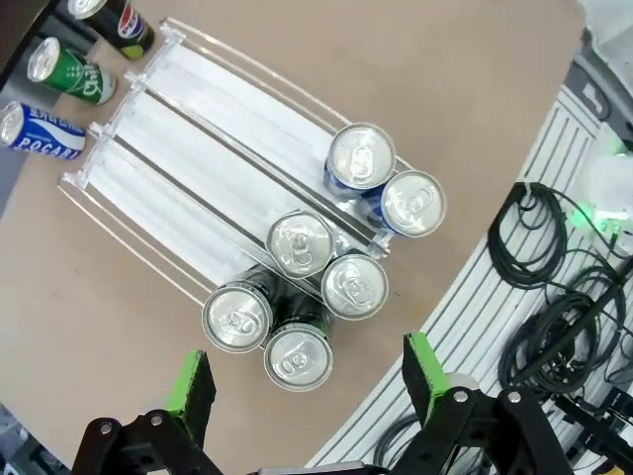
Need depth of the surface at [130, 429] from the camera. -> 90 mm.
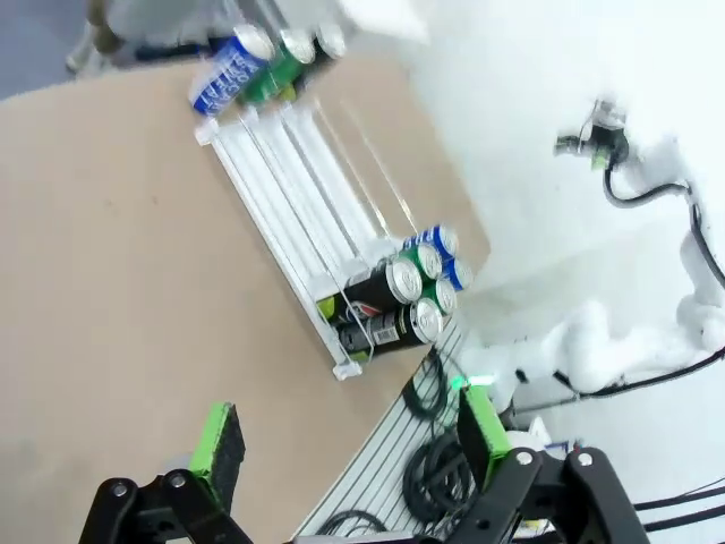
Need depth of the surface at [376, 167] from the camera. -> 773 mm.
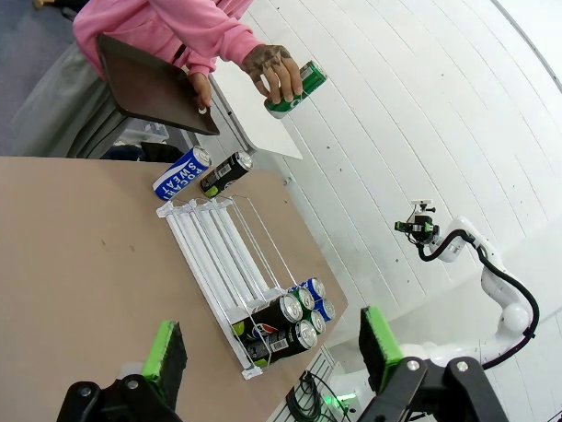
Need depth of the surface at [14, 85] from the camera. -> 1302 mm.
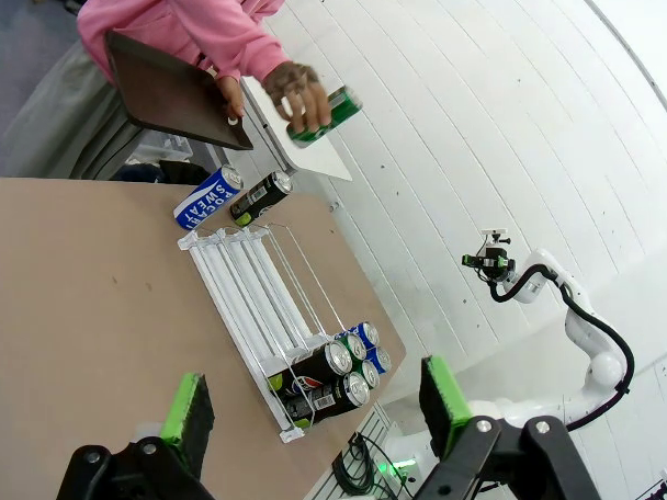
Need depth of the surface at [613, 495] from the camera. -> 1609 mm.
